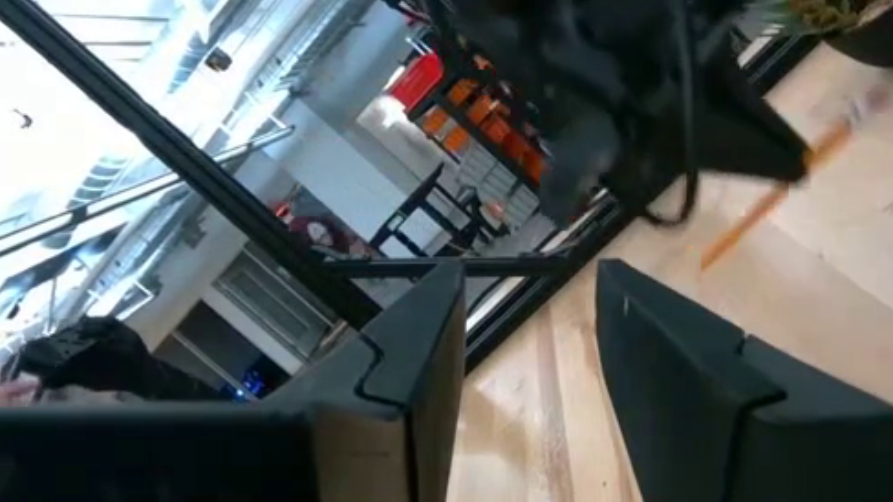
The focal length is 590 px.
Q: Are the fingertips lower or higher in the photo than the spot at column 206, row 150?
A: lower
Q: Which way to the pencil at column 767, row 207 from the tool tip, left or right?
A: right
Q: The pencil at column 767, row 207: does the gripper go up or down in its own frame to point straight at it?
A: down
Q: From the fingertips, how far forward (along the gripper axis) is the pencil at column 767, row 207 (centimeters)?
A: 35.4
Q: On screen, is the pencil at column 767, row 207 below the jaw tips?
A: no
